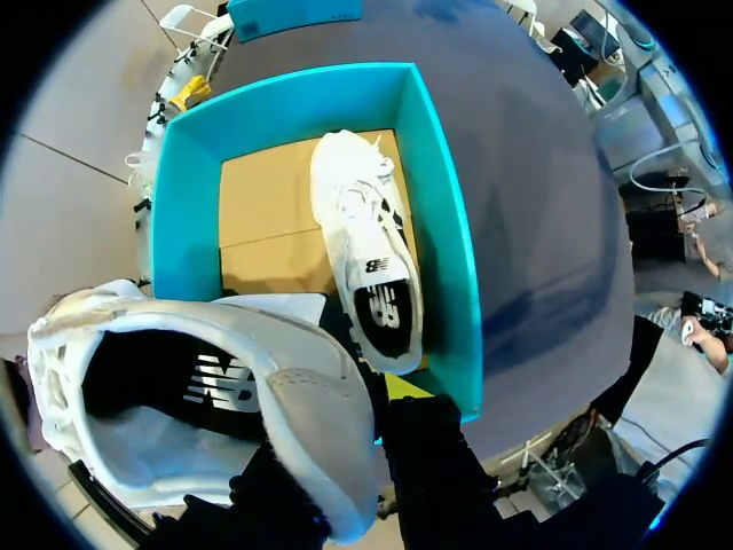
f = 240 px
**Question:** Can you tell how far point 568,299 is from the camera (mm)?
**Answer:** About 331 millimetres.

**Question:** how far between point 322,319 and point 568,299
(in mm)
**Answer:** About 456 millimetres.

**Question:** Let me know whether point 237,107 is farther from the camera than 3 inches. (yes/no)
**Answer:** Yes.

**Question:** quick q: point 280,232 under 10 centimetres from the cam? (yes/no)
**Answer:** No.

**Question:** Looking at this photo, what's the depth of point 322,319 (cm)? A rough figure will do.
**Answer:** About 12 centimetres.

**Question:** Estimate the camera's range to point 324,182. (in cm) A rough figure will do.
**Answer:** About 24 centimetres.

